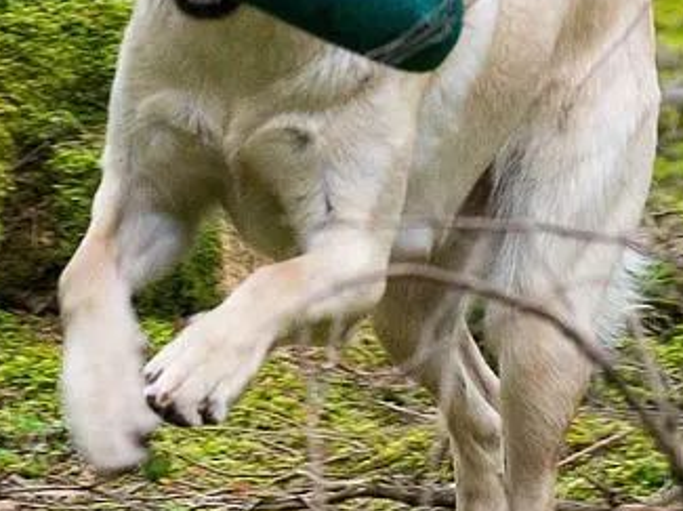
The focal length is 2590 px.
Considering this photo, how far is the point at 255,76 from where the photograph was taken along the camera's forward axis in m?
4.83

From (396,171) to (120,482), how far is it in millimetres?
1295

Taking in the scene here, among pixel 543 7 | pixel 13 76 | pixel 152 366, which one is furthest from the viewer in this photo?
pixel 13 76

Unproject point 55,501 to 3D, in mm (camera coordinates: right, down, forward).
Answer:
(-625, 537, 5681)

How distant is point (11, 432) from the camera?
613cm

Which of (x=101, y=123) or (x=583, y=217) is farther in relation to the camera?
(x=101, y=123)

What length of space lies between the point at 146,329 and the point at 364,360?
597 millimetres

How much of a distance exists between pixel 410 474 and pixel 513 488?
77cm

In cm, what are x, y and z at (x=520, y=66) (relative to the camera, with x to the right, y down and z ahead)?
(36, -39, 529)

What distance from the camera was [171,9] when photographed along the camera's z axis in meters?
4.82

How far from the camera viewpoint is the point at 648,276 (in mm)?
5827

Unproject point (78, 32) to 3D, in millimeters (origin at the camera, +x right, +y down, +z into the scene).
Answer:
(-711, -602, 6991)

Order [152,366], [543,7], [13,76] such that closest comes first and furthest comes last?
[152,366], [543,7], [13,76]

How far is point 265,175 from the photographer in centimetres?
486

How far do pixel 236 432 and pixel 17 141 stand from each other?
3.27 ft

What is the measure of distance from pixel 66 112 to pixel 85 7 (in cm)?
38

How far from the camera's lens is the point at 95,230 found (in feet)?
16.1

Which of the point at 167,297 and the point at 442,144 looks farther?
the point at 167,297

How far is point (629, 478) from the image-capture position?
238 inches

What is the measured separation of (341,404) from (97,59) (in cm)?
116

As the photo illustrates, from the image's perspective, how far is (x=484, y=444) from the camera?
558 centimetres

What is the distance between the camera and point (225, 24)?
4.79 meters
